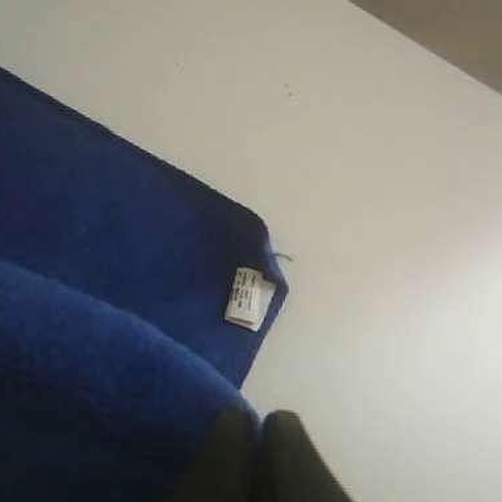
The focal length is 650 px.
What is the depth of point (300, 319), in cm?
31.6
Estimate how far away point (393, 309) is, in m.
0.340
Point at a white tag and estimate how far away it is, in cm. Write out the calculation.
Pixel: (252, 292)
Edge pixels: (231, 292), (269, 305)
Size in the image = √((269 - 231)² + (305 - 292)²) = 40 px
Physical size ≈ 1.9 cm
Distance = focal length · physical size / size in the image = 650 · 1.9 / 40 = 30.9 cm
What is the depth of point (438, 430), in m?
0.321
